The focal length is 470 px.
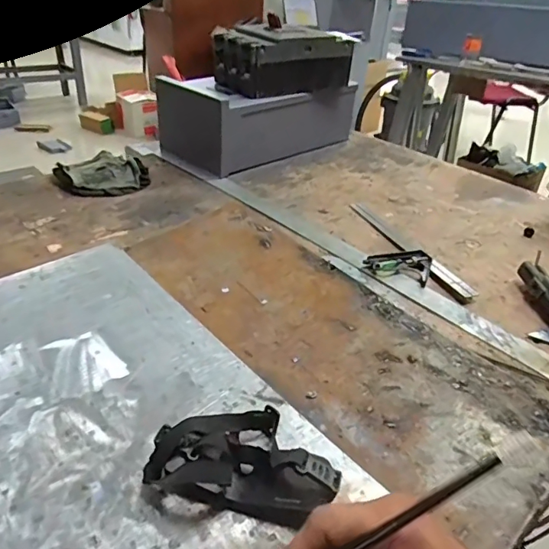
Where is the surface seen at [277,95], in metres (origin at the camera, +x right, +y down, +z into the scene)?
(0.007, -0.365, 0.965)

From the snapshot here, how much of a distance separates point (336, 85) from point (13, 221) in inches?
27.49

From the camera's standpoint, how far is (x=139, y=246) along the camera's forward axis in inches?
25.23

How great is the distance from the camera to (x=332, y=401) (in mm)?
452

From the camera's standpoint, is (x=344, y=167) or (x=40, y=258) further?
(x=344, y=167)

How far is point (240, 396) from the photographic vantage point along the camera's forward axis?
446mm

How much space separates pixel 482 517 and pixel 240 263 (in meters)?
0.387

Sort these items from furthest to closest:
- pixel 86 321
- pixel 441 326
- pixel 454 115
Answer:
pixel 454 115, pixel 441 326, pixel 86 321

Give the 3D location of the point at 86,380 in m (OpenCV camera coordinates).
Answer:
(-0.176, 0.099, 0.443)

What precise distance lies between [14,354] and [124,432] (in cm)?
14.9

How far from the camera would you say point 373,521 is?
0.861ft

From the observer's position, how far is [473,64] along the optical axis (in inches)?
55.82

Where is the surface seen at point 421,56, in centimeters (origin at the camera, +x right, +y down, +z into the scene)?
(45.7, -67.7, 146.4)

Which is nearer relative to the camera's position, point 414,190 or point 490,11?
point 414,190

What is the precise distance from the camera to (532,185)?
2064 mm

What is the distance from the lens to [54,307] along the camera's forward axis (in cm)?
52.4

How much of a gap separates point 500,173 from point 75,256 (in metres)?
1.882

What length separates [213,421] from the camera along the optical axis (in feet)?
1.264

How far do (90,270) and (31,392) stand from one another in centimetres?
19.4

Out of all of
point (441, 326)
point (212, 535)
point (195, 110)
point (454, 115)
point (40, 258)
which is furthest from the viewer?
point (454, 115)

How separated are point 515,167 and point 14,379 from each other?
2180 millimetres

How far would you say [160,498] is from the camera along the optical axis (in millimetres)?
359

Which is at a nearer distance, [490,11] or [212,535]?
[212,535]
